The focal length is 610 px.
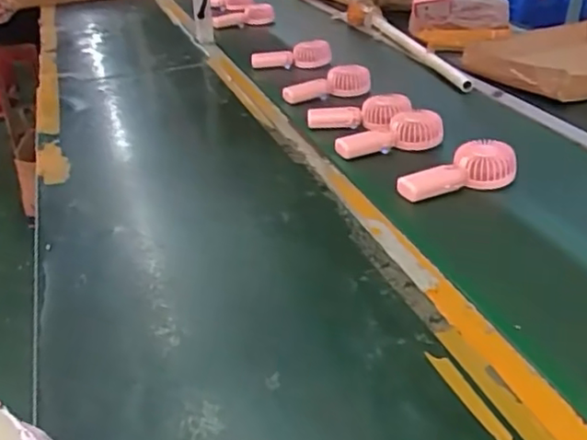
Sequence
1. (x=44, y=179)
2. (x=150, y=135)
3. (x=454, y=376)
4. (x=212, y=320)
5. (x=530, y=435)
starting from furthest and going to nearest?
(x=150, y=135)
(x=44, y=179)
(x=212, y=320)
(x=454, y=376)
(x=530, y=435)

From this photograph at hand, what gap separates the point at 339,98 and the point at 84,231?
589 mm

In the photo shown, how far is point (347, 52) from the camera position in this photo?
5.394 ft

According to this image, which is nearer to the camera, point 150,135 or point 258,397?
point 258,397

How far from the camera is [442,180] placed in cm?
86.9

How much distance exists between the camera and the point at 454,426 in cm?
51.5

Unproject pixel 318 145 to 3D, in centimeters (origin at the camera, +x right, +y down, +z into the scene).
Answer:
(4.3, -12.6, 104.4)

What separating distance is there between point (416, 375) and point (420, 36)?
111.6 centimetres

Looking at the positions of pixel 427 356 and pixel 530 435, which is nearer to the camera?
pixel 530 435

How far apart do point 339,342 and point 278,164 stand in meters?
0.398

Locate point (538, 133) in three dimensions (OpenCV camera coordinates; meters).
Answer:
(0.425, -0.149, 1.064)

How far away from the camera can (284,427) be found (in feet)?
1.719

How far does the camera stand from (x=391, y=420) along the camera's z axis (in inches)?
20.64

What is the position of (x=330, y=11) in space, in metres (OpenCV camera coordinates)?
(0.109, -0.608, 1.790)

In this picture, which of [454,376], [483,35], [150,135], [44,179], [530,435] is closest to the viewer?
[530,435]

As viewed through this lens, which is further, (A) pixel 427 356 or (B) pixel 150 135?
(B) pixel 150 135

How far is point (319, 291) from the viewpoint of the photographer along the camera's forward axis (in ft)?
2.232

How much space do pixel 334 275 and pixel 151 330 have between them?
0.695ft

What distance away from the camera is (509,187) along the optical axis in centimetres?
90.5

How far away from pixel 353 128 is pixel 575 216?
1.299 feet

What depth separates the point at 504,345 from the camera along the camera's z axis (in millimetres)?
601

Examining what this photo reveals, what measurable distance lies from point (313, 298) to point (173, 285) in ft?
0.543

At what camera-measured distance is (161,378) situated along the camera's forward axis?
0.573 metres
